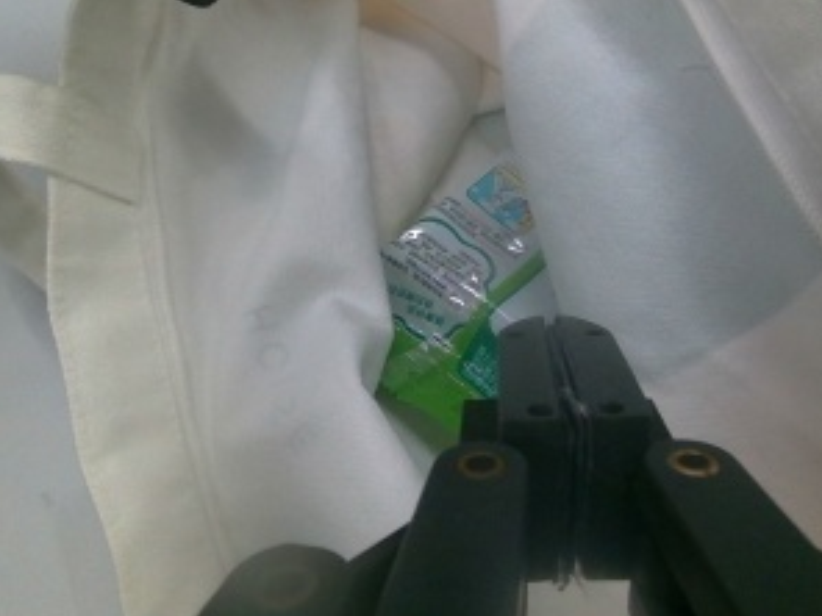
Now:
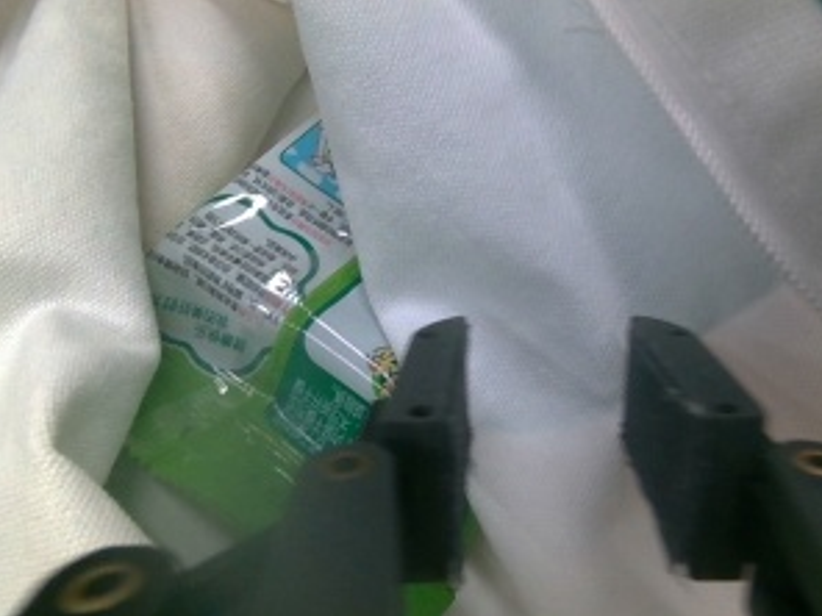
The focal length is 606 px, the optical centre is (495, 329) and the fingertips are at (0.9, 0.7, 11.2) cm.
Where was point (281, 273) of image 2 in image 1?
[472, 274]
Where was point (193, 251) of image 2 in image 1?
[412, 254]
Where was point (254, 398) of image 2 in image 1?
[449, 357]
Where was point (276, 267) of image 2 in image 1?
[468, 270]
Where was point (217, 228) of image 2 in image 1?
[426, 240]
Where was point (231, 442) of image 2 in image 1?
[439, 384]
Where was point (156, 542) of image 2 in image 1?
[403, 443]
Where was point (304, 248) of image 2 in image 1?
[485, 258]
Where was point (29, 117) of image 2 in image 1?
[318, 164]
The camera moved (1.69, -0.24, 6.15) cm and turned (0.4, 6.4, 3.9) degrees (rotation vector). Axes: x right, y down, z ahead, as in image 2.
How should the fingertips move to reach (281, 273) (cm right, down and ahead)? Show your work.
Match in image 1: (472, 274)
Lens distortion: small
Corrected for the turn = (472, 274) rotated by (-0.4, -6.4, -3.9) degrees = (400, 282)
Shift in x = 400 − 281 = 119 px
Pixels from centre = 400 − 495 = -95 px
Depth = (focal length × move right − pixels from centre × move ahead) ÷ shift = (606 × 1.69 − (-95) × 6.15) ÷ 119 = (1024.14 − (-584.25)) ÷ 119 = 1608.39 ÷ 119 = 13.5 cm
Right of the camera = (x − centre x) × depth ÷ focal length = (281 − 495) × 13.5 ÷ 606 = -4.8 cm
Down from the camera = (y − centre y) × depth ÷ focal length = (273 − 329) × 13.5 ÷ 606 = -1.2 cm
From the fingertips = (right, down, depth) − fingertips = (-4.8, -1.2, 13.5) − (0.9, 0.7, 11.2) = (-5.7, -1.9, 2.3) cm
Between the fingers? no
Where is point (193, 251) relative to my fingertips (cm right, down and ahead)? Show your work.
Match in image 1: (412, 254)
Lens distortion: small
Corrected for the turn = (412, 254) rotated by (-0.4, -6.4, -3.9) degrees = (337, 265)
Shift in x = 337 − 193 = 144 px
Pixels from centre = 337 − 495 = -158 px
Depth = (focal length × move right − pixels from centre × move ahead) ÷ shift = (606 × 1.69 − (-158) × 6.15) ÷ 144 = (1024.14 − (-971.7)) ÷ 144 = 1995.84 ÷ 144 = 13.9 cm
Right of the camera = (x − centre x) × depth ÷ focal length = (193 − 495) × 13.9 ÷ 606 = -6.9 cm
Down from the camera = (y − centre y) × depth ÷ focal length = (251 − 329) × 13.9 ÷ 606 = -1.8 cm
From the fingertips = (right, down, depth) − fingertips = (-6.9, -1.8, 13.9) − (0.9, 0.7, 11.2) = (-7.8, -2.5, 2.7) cm
Between the fingers? no
